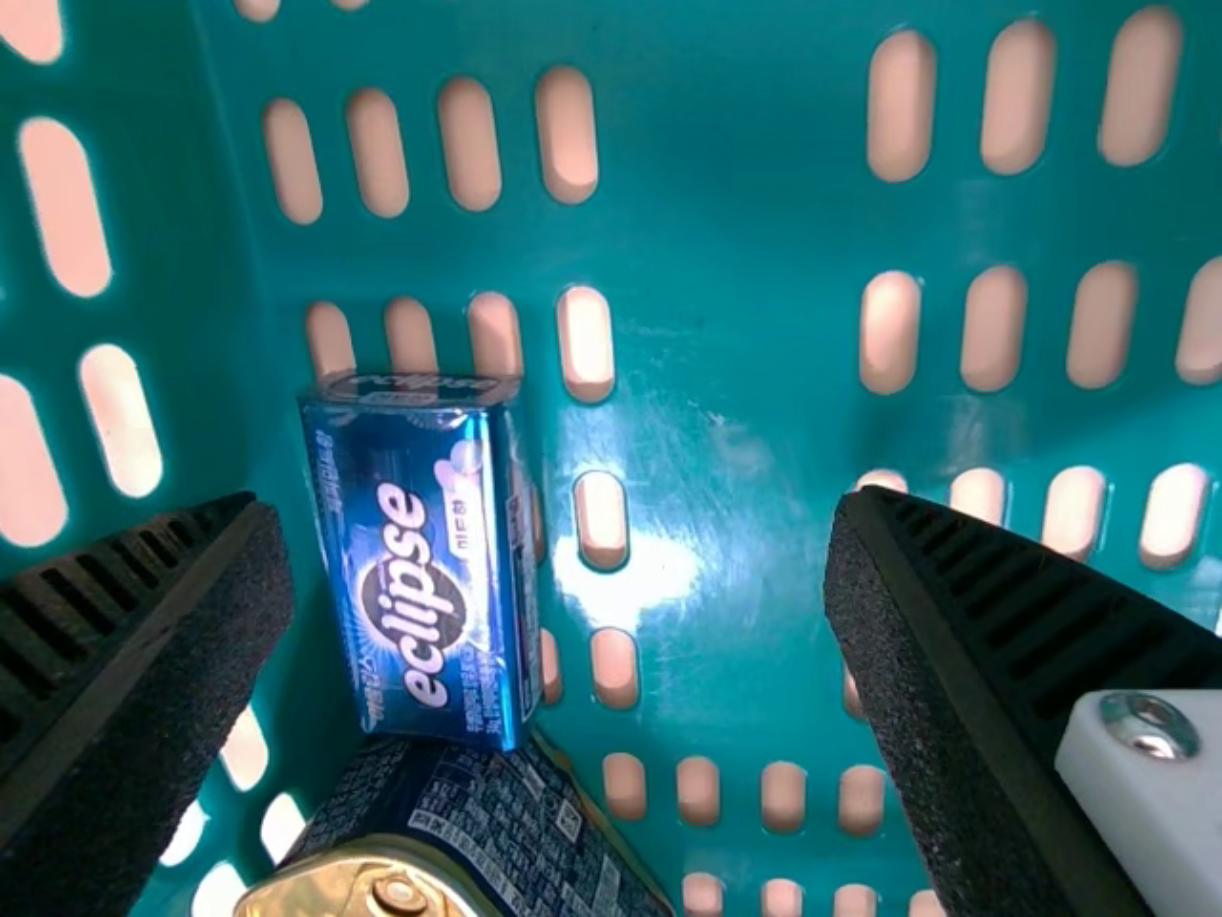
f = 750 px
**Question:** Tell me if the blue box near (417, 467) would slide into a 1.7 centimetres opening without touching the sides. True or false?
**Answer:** false

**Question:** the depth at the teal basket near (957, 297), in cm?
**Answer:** From the lens, the teal basket near (957, 297) is about 13.2 centimetres away.

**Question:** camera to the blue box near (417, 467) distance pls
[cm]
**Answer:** The camera is separated from the blue box near (417, 467) by 13.3 centimetres.

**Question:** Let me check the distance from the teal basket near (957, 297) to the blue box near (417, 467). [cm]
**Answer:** The distance from the teal basket near (957, 297) to the blue box near (417, 467) is 10.1 centimetres.

